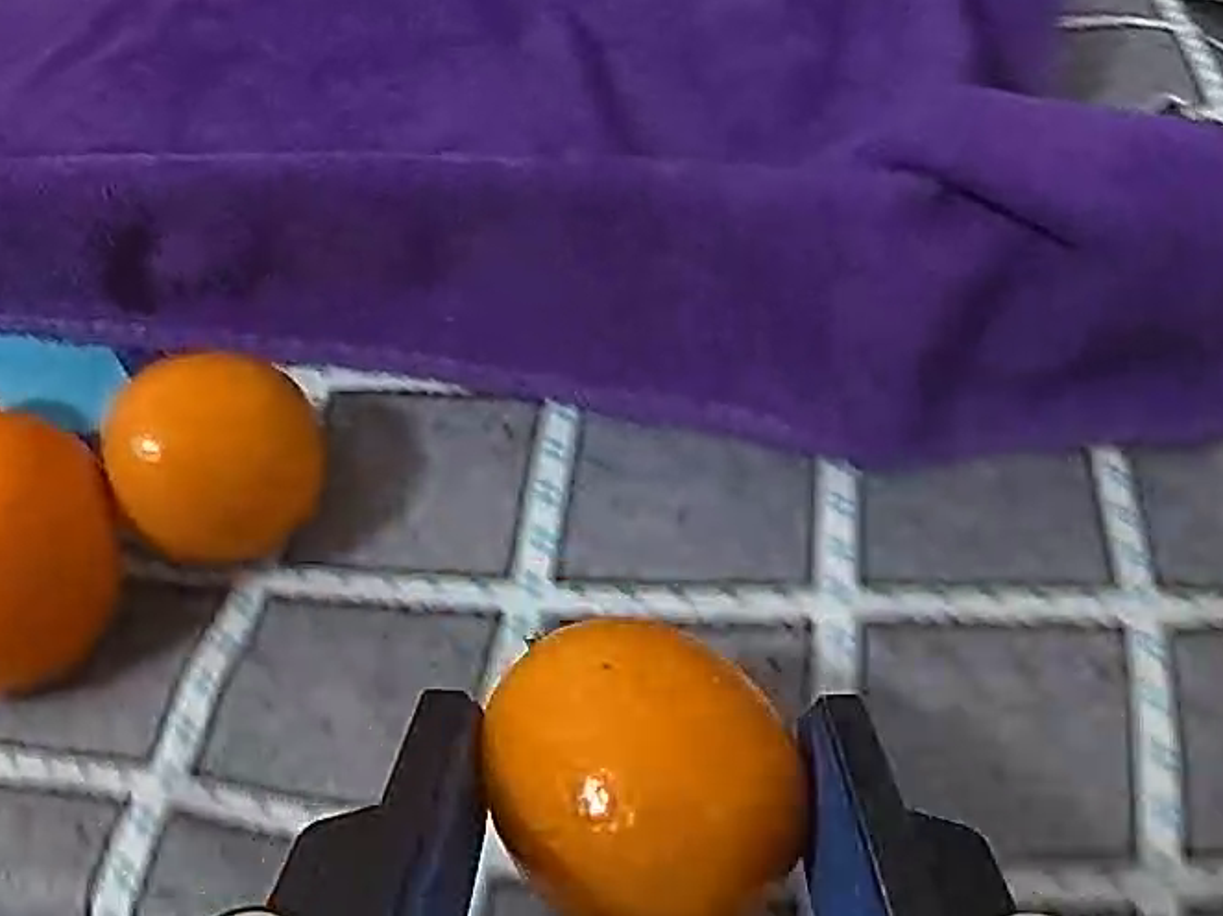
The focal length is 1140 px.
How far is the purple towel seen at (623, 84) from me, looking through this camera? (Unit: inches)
9.2 in

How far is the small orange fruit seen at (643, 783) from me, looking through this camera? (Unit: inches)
3.9 in

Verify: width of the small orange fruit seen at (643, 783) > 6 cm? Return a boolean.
false

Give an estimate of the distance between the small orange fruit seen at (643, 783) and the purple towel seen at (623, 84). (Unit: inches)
6.7 in

